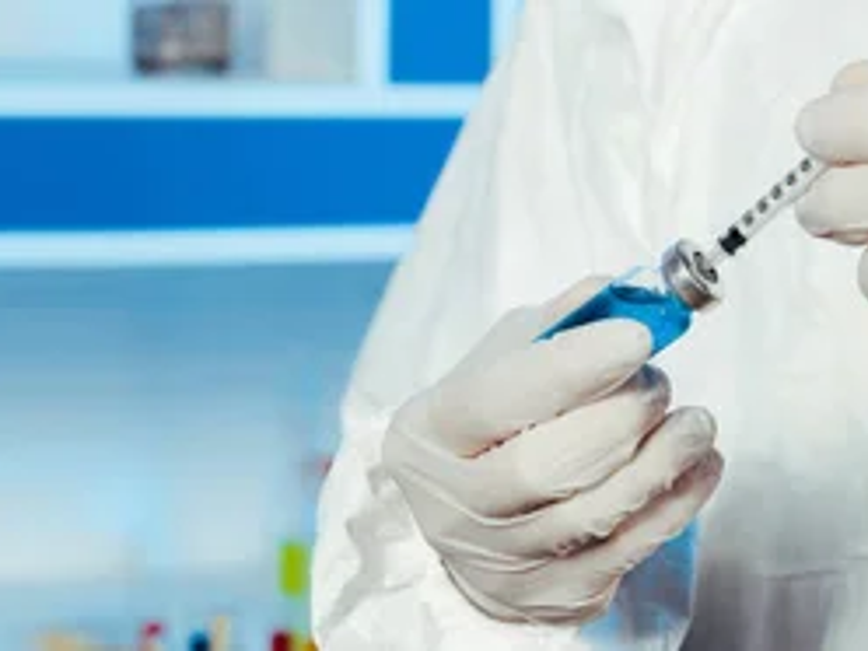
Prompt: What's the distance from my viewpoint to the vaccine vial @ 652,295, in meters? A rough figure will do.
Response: 1.4 metres

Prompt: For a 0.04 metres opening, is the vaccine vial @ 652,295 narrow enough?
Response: yes

